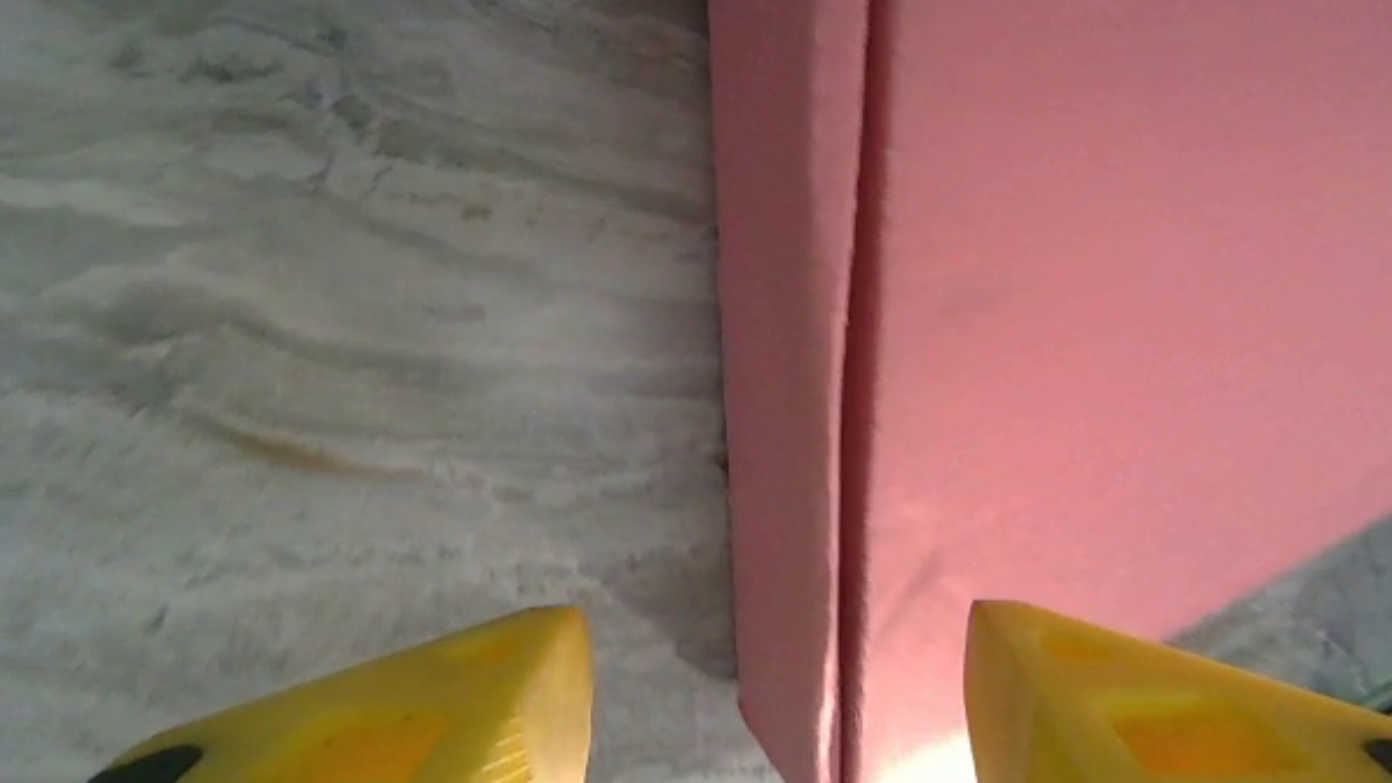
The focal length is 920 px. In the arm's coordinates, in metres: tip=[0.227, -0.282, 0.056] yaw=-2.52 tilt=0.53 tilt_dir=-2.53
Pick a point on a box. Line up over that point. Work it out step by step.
Box: at (1107, 165)
Spot straight below the gripper: (618, 451)
Offset right in the picture: about 0.048 m
Offset up in the picture: about 0.041 m
Picture right, in the arm's axes = (cos(yaw), sin(yaw)) = (cos(-2.52), sin(-2.52)) = (-0.813, -0.582)
Picture up, in the arm's axes = (-sin(yaw), cos(yaw)) = (0.582, -0.813)
Move = offset right * picture right + offset up * picture up = 0.048 * (-0.813, -0.582) + 0.041 * (0.582, -0.813) = (-0.015, -0.061) m
New position = tip + move = (0.227, -0.282) + (-0.015, -0.061) = (0.212, -0.343) m
Length of the move = sqrt((-0.015)^2 + (-0.061)^2) = 0.063 m
Lined up before the move (within 0.02 m)? 0.063 >= 0.02, so no
